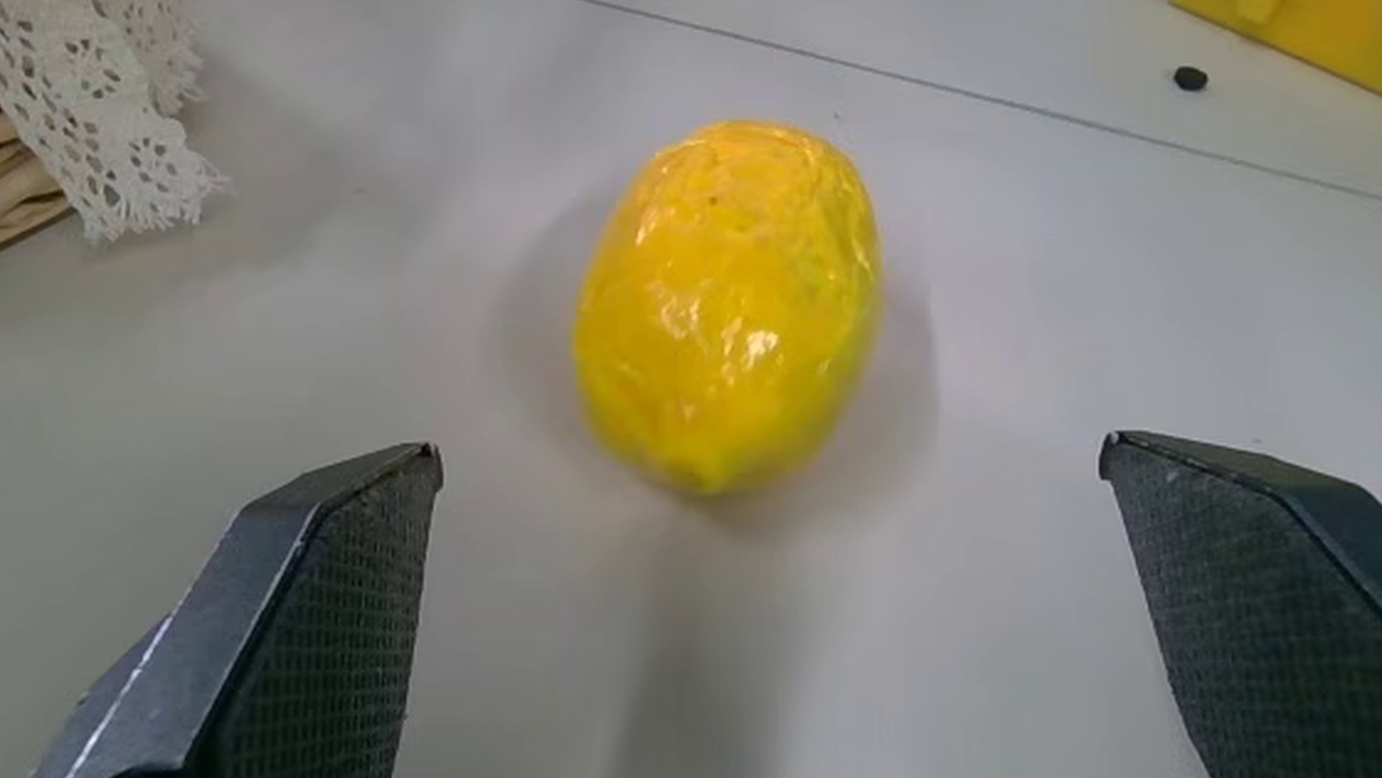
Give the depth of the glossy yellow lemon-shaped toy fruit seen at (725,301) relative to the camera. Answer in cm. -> 14.2 centimetres.
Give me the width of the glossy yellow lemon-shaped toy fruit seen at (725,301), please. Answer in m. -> 0.047 metres.
